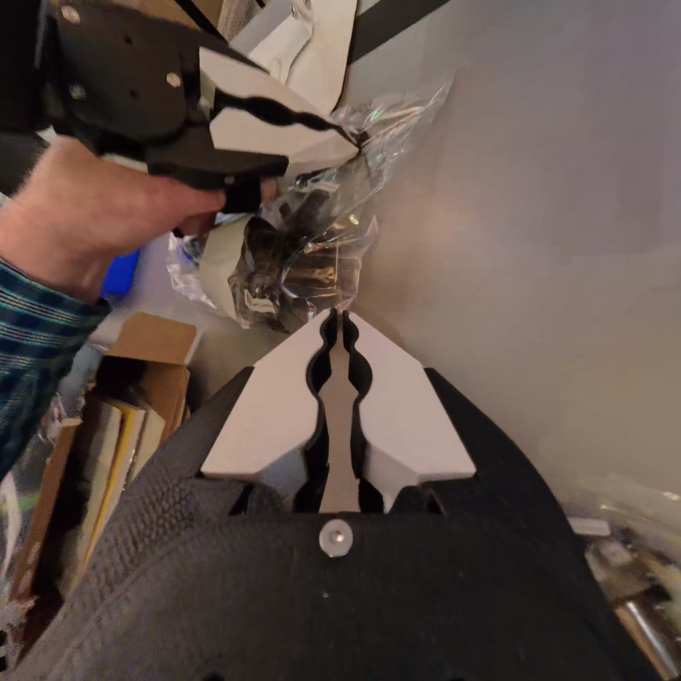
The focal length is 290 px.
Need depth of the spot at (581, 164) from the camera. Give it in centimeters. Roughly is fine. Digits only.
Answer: 13
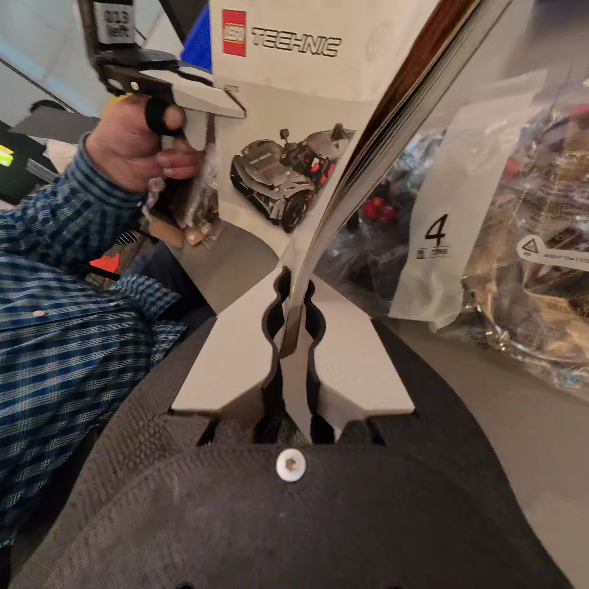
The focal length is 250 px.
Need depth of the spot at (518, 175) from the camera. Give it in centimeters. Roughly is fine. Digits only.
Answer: 15
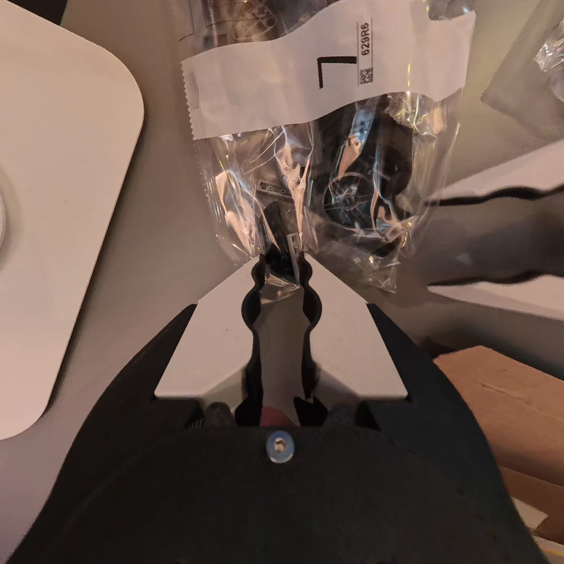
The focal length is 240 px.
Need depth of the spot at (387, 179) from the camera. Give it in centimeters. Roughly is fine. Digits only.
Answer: 13
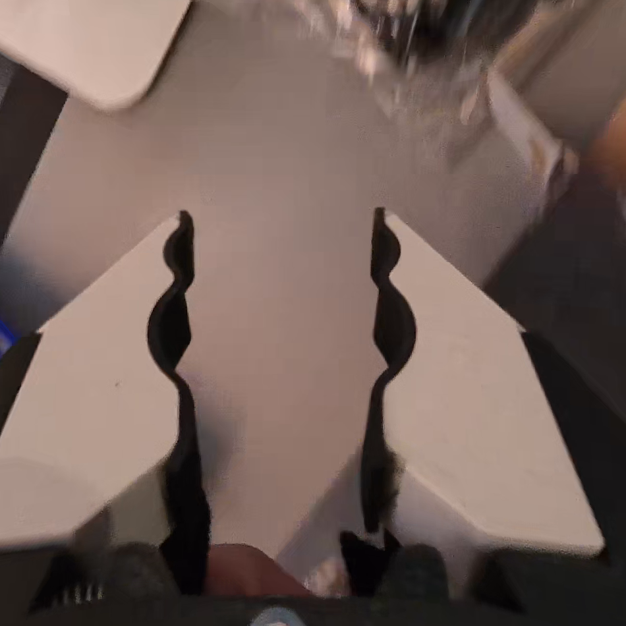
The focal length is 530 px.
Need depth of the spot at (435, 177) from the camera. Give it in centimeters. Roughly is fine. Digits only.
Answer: 25
